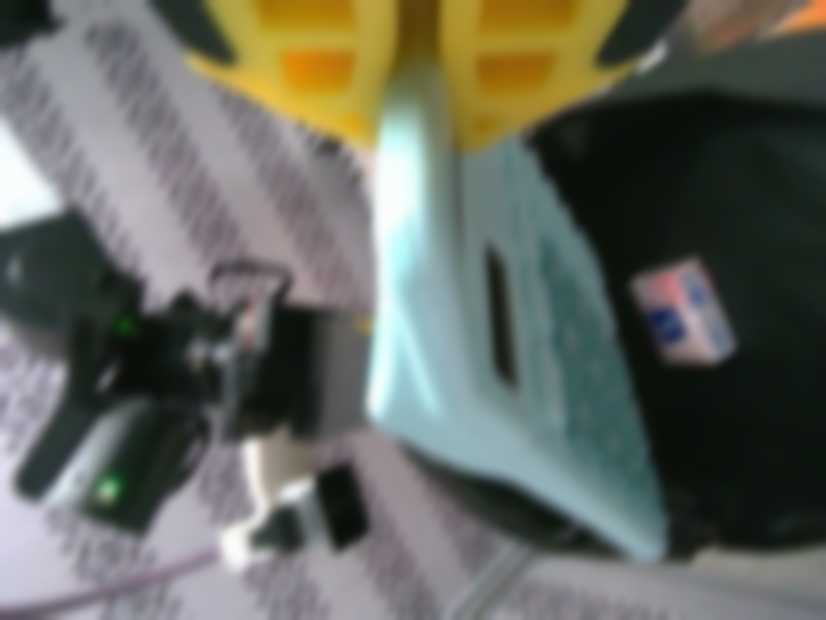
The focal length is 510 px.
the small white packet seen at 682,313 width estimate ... 50 mm.
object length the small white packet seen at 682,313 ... 77 mm.
